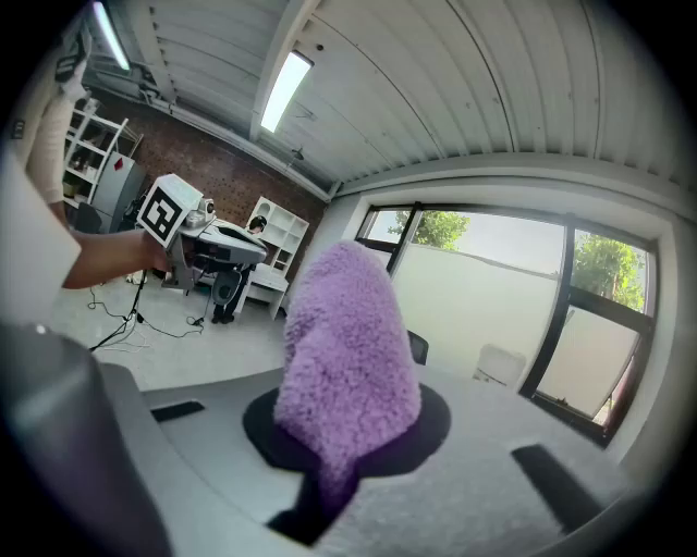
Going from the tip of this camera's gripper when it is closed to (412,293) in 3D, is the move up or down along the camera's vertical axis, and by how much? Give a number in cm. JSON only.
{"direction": "down", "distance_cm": 16.3}

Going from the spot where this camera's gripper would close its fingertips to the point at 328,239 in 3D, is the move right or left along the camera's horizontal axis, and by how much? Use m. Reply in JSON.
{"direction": "left", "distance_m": 0.395}

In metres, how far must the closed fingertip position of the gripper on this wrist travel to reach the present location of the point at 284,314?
3.420

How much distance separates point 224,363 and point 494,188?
10.300ft

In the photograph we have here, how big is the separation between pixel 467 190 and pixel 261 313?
3518mm

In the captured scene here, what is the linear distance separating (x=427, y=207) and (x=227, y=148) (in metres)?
3.490

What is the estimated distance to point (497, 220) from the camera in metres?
1.290

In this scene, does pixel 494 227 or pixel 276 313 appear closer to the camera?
pixel 494 227

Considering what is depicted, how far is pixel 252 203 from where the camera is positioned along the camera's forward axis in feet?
8.735

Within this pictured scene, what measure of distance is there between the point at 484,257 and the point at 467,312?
21.92 inches

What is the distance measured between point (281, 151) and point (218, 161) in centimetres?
117.3

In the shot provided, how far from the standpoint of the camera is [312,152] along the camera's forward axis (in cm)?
240.6

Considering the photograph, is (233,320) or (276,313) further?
(276,313)

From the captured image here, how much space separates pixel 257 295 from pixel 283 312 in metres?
0.637

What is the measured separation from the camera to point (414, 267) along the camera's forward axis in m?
1.871

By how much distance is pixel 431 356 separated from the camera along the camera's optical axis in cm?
139.0

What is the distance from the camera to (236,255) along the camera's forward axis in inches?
8.14

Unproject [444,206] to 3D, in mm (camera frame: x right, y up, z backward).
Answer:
(1142, 824, -1754)

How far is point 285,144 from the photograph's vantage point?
2332 millimetres

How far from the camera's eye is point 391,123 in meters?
1.313

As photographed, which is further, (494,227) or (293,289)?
(293,289)

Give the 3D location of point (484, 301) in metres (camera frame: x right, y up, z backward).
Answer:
(1.169, -0.244, -1.202)

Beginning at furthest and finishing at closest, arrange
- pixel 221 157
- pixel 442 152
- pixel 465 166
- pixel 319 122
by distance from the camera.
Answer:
pixel 221 157
pixel 319 122
pixel 442 152
pixel 465 166

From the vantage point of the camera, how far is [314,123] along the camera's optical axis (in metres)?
1.677

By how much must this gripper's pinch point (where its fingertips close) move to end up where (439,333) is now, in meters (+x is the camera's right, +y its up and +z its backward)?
(0.857, -0.516, -1.309)

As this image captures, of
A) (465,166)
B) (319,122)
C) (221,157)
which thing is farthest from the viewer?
(221,157)

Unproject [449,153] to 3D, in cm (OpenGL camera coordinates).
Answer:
(103.8, 126.5, -135.0)
